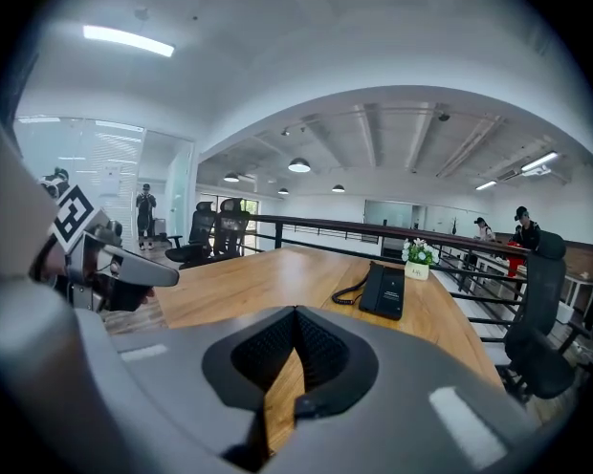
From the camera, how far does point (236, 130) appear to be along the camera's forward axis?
1.868 metres

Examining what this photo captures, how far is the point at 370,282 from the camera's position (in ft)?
1.498

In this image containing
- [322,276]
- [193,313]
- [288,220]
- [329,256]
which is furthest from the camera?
[288,220]

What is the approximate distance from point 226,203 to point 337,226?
1.347 m

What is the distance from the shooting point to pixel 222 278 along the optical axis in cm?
54.5

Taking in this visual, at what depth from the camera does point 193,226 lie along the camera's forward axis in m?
2.183

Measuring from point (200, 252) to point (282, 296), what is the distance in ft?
6.388

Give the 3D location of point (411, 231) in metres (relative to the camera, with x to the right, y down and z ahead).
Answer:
(0.857, -0.040, 0.915)

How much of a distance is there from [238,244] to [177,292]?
1229 mm

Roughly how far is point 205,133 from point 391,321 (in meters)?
4.075

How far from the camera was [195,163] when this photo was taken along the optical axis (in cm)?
255.5

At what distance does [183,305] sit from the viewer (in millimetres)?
335

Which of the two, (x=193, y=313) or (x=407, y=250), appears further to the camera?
(x=407, y=250)

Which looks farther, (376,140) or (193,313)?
(376,140)

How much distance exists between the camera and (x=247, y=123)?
5.681 feet

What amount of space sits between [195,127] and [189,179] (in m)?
1.191

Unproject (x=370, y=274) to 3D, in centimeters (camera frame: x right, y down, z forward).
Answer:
(26.8, 13.6, 48.2)

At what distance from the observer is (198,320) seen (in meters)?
0.292

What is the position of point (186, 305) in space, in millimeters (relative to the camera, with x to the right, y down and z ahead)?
(-320, 201, 340)

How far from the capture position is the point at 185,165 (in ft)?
8.482

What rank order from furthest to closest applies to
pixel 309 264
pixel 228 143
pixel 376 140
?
pixel 376 140, pixel 228 143, pixel 309 264

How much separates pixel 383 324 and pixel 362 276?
339 mm

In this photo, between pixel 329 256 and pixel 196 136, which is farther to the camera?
pixel 196 136
